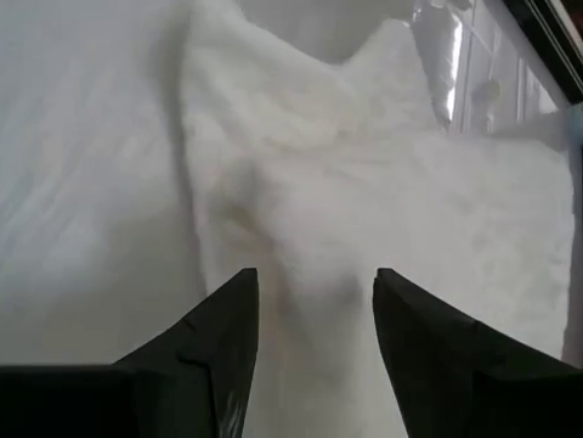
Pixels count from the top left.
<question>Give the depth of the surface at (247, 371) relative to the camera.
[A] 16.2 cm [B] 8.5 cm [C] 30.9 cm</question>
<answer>B</answer>
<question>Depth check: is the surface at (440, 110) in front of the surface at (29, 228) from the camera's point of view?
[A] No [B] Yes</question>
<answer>A</answer>
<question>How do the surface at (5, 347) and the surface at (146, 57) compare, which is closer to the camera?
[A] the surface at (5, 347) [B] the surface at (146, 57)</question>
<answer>A</answer>
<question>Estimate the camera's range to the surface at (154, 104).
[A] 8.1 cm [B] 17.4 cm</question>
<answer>B</answer>
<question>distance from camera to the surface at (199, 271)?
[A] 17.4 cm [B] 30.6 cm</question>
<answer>A</answer>
